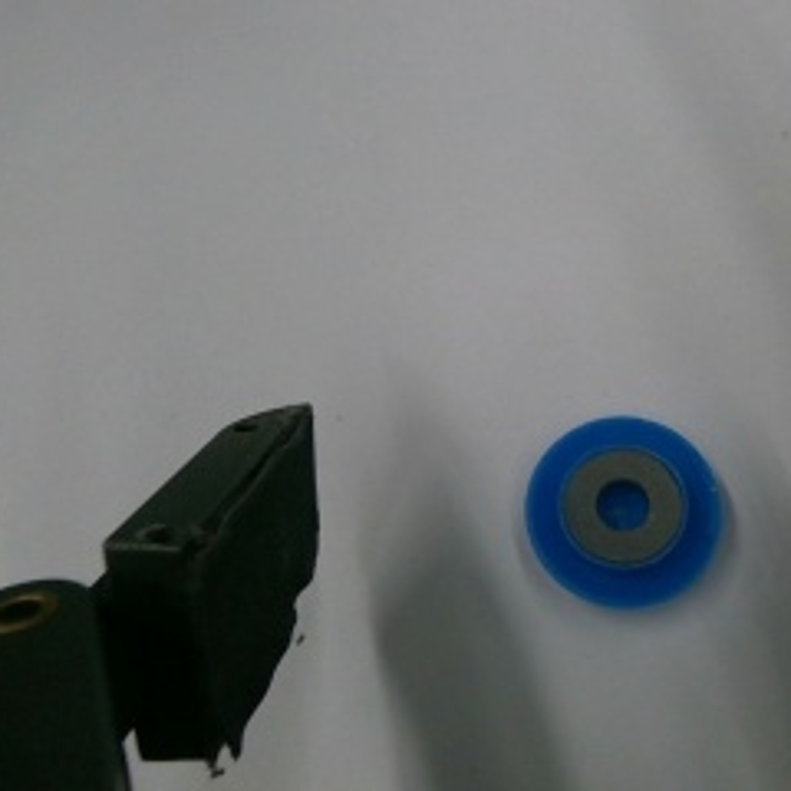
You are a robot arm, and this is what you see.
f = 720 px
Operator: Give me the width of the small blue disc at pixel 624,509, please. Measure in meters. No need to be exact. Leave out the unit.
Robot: 0.03
